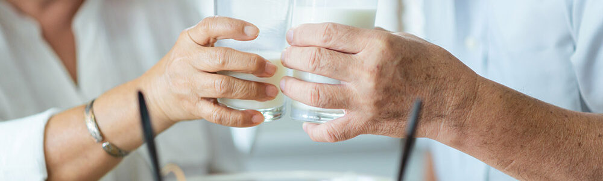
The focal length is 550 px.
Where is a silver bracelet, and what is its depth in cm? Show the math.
Pixel: (97, 133)
Endpoints: (84, 110), (117, 157)
Size in the image = √((117 - 84)² + (157 - 110)²) = 57 px
Physical size ≈ 5.2 cm
Distance = focal length × physical size / size in the image = 550 × 5.2 / 57 = 50.2 cm
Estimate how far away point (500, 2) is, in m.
0.61
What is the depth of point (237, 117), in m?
0.43
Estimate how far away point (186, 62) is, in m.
0.42
